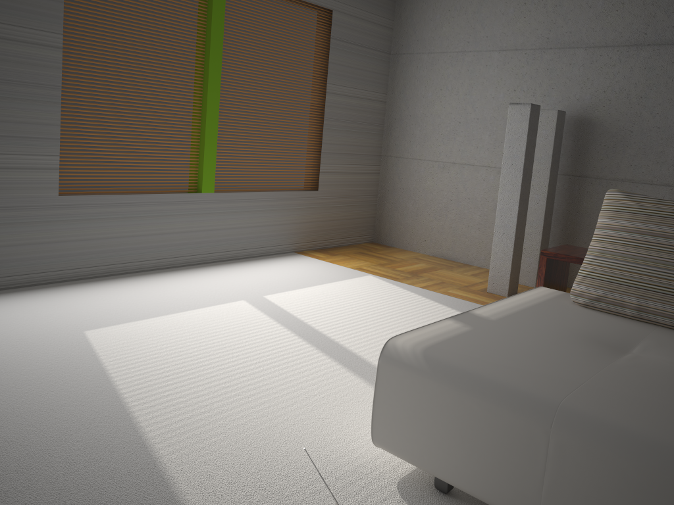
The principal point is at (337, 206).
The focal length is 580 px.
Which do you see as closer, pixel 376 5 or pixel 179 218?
pixel 179 218

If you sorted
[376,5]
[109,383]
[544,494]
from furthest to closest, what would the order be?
1. [376,5]
2. [109,383]
3. [544,494]

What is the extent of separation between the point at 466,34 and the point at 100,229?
13.9ft

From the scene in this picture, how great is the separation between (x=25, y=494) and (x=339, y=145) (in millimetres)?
5003

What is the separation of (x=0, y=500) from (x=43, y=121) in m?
2.91

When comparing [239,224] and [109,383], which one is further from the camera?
[239,224]

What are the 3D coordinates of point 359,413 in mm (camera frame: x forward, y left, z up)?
(2718, -106, -972)

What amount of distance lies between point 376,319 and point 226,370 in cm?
140

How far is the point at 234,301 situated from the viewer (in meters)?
4.31

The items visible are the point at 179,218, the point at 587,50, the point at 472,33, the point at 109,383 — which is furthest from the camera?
the point at 472,33

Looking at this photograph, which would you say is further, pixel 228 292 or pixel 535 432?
pixel 228 292

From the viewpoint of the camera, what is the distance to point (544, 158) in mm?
5451

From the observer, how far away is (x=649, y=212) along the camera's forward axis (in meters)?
2.94

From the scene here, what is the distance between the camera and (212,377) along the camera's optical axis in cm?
297

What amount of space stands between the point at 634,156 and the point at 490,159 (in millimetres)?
1413

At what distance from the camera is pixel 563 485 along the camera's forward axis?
69.3 inches

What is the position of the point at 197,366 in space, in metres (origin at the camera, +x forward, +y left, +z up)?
(3.09, 0.74, -0.85)

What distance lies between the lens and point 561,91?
5680mm

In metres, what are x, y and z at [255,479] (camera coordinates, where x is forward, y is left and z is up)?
(2.14, 0.30, -1.01)

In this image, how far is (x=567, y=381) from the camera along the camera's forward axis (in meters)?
1.97

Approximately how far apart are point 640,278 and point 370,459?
1.55m

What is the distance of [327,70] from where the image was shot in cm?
656

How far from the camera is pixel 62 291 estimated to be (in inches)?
165
